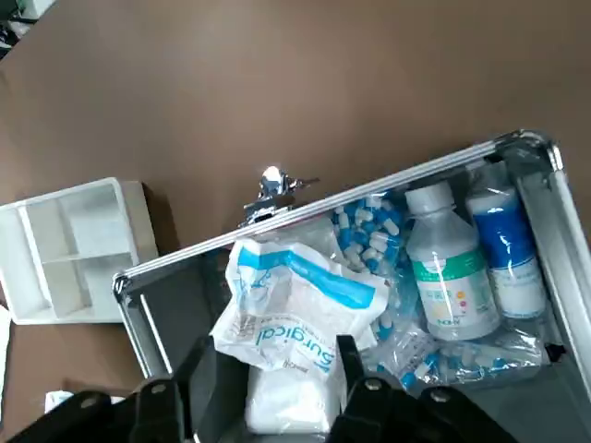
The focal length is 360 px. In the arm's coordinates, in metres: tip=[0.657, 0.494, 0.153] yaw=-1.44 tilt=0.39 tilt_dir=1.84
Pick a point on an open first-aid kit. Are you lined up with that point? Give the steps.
Open first-aid kit: pixel (517, 148)
Going straight down, the gripper lands at: (316, 304)
Gap right in the picture ≈ 0.088 m
Gap up in the picture ≈ 0.085 m
Picture right, in the arm's axes = (cos(yaw), sin(yaw)) = (cos(-1.44), sin(-1.44)) = (0.130, -0.991)
Picture up, in the arm's axes = (-sin(yaw), cos(yaw)) = (0.991, 0.130)
Move = gap right * picture right + gap up * picture up = 0.088 * (0.130, -0.991) + 0.085 * (0.991, 0.130) = (0.096, -0.076) m
Goal = tip + move = (0.657, 0.494) + (0.096, -0.076) = (0.753, 0.418) m
Length of the move = sqrt(0.096^2 + (-0.076)^2) = 0.122 m
Lined up (within 0.02 m)? 0.122 >= 0.02, so no
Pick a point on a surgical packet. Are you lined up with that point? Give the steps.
Surgical packet: pixel (292, 314)
Going straight down, the gripper lands at: (316, 304)
Gap right in the picture ≈ -0.016 m
Gap up in the picture ≈ -0.009 m
Picture right, in the arm's axes = (cos(yaw), sin(yaw)) = (cos(-1.44), sin(-1.44)) = (0.130, -0.991)
Picture up, in the arm's axes = (-sin(yaw), cos(yaw)) = (0.991, 0.130)
Move = gap right * picture right + gap up * picture up = -0.016 * (0.130, -0.991) + (-0.009) * (0.991, 0.130) = (-0.011, 0.015) m
Goal = tip + move = (0.657, 0.494) + (-0.011, 0.015) = (0.646, 0.509) m
Length of the move = sqrt((-0.011)^2 + 0.015^2) = 0.019 m
Lined up (within 0.02 m)? 0.019 < 0.02, so yes
